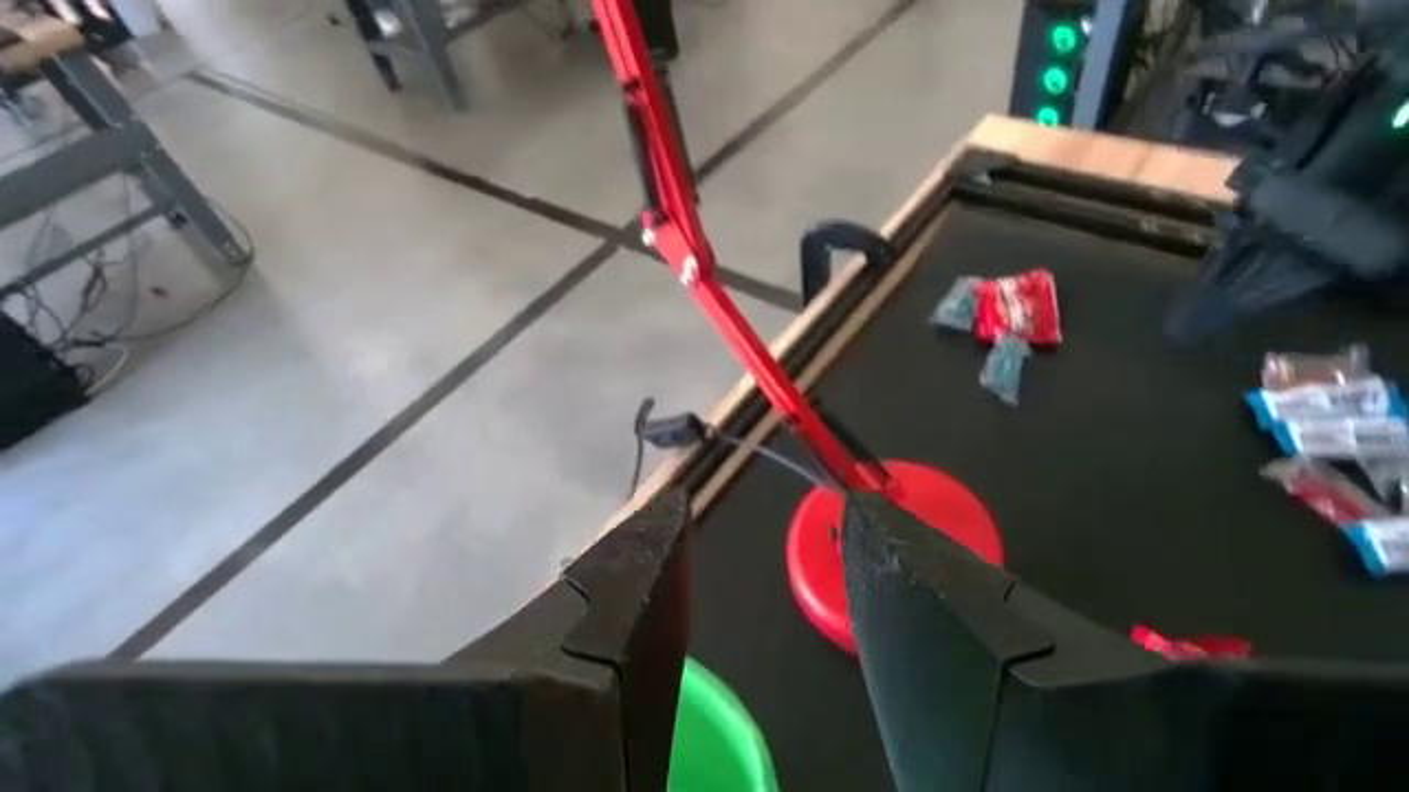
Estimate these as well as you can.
**Tell me how wide the red wrapper at (1016, 311) is. Report lengths in cm. A rough figure will do.**
My estimate is 7 cm.

**What's the camera depth reading for the red wrapper at (1016, 311) in cm? A rough figure will do.**
That's 63 cm.

**i need the depth for the blue crimp at (1000, 377)
Report lengths in cm. A rough figure will do.**
The camera is 60 cm from the blue crimp at (1000, 377).

